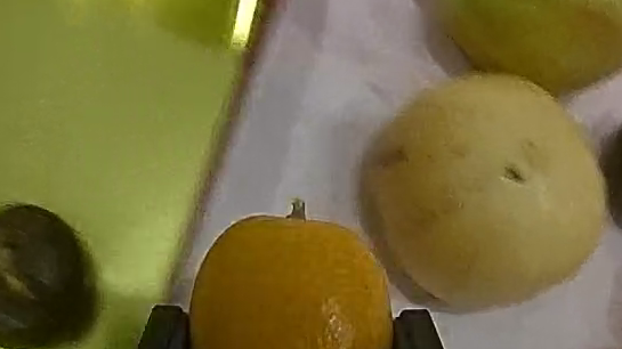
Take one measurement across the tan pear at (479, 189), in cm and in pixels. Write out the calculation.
Actual span: about 6.5 cm
Opposite edges: (432, 87), (531, 299)
Span in the image = sqrt((531 - 432)^2 + (299 - 87)^2) = 234 px
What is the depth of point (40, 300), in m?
0.17
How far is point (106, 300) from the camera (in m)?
0.20
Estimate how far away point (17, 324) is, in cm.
16.8
